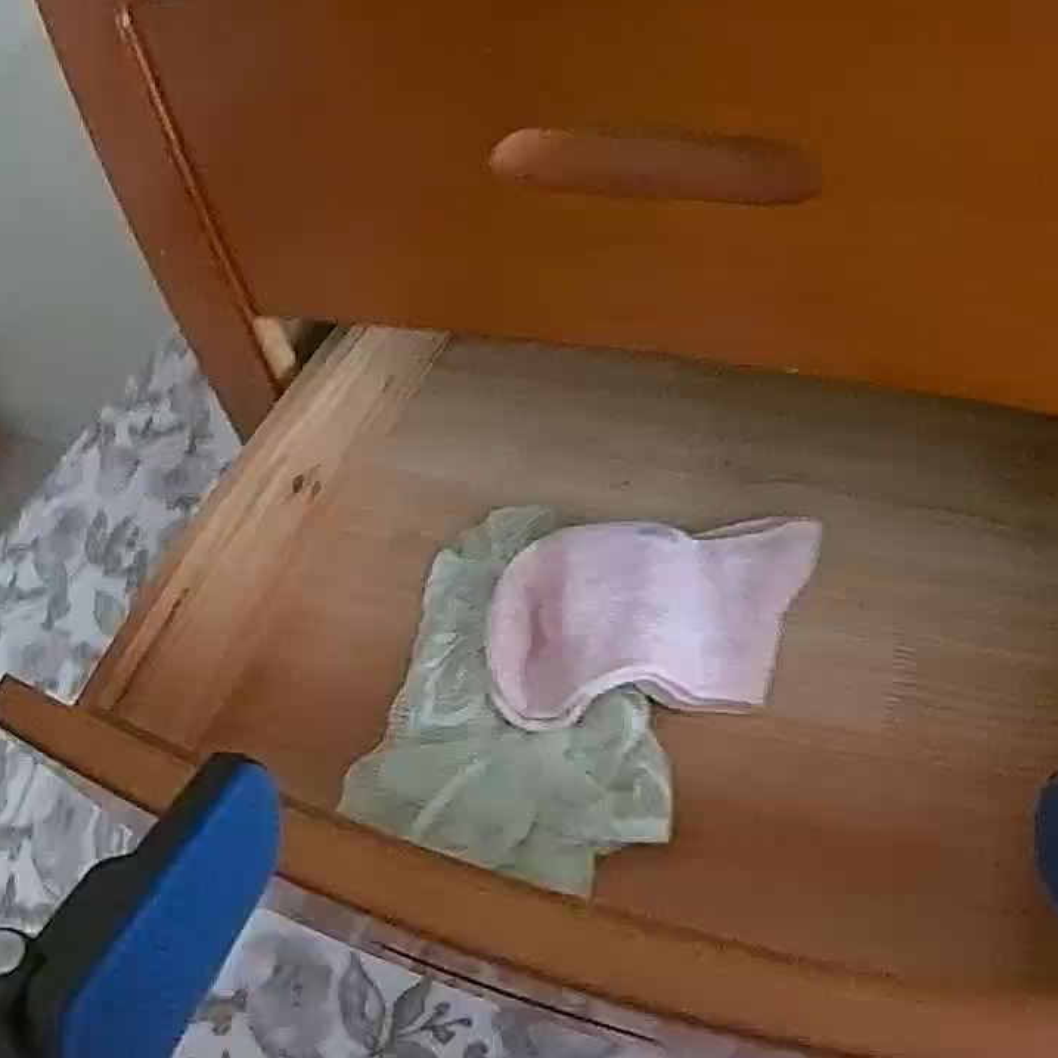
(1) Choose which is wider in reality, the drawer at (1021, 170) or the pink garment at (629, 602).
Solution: the drawer
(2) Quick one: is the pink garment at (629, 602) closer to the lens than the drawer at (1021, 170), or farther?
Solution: farther
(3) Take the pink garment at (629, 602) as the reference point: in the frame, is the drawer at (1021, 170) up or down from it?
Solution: up
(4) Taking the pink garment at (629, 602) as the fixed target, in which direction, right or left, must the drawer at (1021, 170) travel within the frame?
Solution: left
